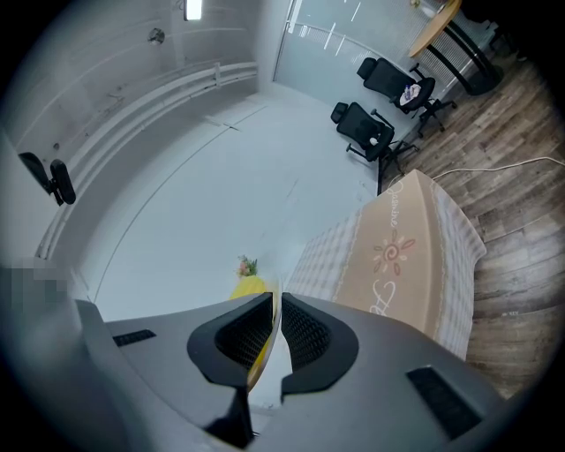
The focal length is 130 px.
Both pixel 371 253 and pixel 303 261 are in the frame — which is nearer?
pixel 371 253

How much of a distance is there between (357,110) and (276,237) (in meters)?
2.026

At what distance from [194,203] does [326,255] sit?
43.39 inches

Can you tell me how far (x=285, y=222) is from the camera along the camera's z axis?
1129 mm

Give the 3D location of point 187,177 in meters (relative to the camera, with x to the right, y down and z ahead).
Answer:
(-0.899, -0.476, 1.093)

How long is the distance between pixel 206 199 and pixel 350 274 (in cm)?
116.9

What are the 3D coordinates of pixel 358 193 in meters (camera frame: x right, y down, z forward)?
(0.938, -0.389, 1.441)

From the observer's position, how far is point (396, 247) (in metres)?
0.237

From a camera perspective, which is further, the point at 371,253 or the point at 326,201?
the point at 326,201

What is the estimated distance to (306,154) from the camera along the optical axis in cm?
147.3

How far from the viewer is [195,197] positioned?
1.048 m

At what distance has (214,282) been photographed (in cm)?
87.4

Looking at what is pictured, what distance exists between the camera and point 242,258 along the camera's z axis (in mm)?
841

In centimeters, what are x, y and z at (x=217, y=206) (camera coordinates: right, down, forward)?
(-53.4, -17.0, 106.1)

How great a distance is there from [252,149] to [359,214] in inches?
52.55

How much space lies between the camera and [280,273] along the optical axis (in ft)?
3.237

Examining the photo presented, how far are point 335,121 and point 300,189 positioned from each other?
1439mm

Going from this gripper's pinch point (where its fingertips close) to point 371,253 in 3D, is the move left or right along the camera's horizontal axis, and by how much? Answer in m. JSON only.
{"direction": "right", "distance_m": 0.247}

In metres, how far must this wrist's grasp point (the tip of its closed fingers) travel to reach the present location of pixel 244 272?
0.799

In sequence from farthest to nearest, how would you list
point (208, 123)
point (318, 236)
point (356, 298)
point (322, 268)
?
point (208, 123) > point (318, 236) > point (322, 268) > point (356, 298)

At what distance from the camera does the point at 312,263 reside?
66.7 centimetres

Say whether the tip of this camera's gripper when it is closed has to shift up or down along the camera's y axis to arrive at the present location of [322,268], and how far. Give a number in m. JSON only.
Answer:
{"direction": "down", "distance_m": 0.124}

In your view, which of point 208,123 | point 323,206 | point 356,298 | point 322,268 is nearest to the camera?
point 356,298

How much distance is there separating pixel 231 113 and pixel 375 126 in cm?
203.1

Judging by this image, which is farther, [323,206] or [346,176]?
[346,176]

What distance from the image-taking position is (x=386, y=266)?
24.1cm

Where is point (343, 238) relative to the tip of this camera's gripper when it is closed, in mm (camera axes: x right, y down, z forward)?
(256, -3, 389)
